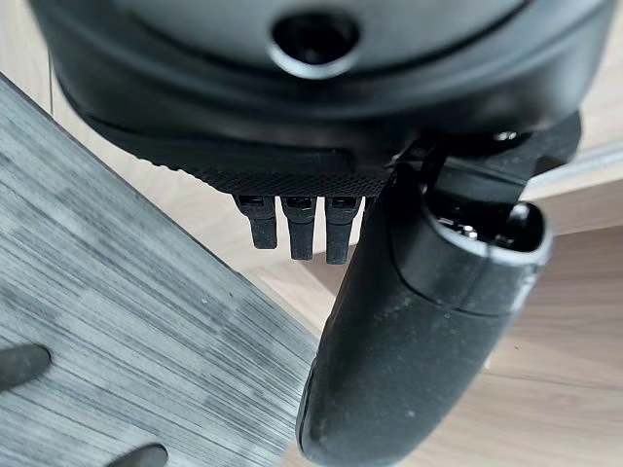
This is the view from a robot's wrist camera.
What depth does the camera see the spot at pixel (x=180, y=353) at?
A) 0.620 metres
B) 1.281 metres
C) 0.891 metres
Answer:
A)
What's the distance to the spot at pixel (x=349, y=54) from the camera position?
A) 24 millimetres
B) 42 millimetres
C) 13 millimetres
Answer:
B)
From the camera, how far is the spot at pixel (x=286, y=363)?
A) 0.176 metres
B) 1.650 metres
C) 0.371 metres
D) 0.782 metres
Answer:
D)
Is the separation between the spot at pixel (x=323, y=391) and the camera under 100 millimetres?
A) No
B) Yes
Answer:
B)
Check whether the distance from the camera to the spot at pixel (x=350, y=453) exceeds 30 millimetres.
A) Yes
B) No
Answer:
A)
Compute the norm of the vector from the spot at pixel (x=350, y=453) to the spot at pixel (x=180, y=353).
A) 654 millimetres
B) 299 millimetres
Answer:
A)
